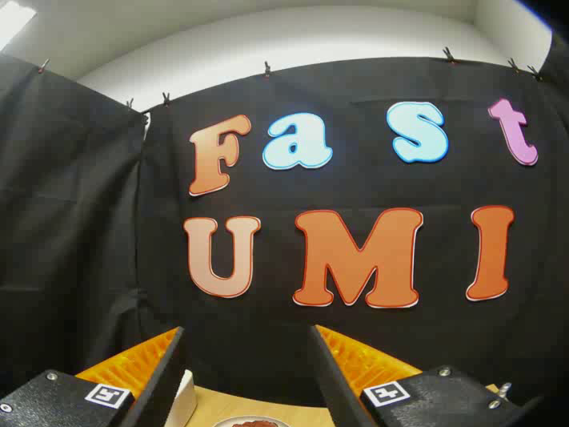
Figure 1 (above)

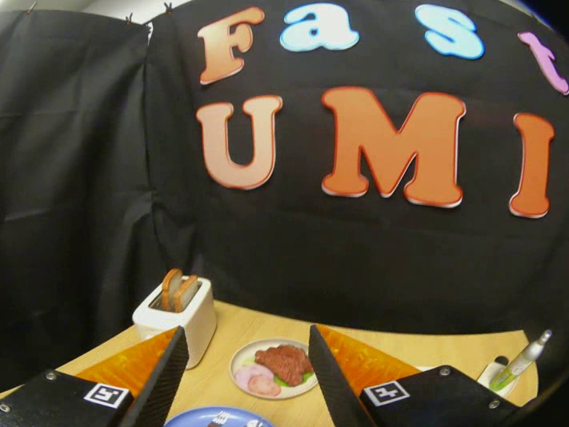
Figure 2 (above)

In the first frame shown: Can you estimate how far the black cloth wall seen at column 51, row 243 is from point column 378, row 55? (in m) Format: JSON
{"answer_m": 1.357}
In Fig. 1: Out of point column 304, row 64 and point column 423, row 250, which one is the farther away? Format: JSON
{"answer": "point column 304, row 64"}
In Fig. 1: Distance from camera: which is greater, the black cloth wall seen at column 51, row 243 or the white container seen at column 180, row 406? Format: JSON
{"answer": "black cloth wall"}
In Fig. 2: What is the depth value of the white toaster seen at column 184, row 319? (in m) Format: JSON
{"answer_m": 0.404}
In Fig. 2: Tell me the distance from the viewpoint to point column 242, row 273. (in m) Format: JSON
{"answer_m": 0.863}
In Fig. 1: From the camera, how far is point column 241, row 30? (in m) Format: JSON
{"answer_m": 1.143}
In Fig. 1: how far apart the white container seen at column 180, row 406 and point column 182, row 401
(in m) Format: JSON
{"answer_m": 0.018}
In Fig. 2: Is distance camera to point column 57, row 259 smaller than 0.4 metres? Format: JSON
{"answer": false}
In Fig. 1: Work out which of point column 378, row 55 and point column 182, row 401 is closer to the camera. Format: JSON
{"answer": "point column 182, row 401"}
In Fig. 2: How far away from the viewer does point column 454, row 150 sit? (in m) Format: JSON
{"answer_m": 0.518}
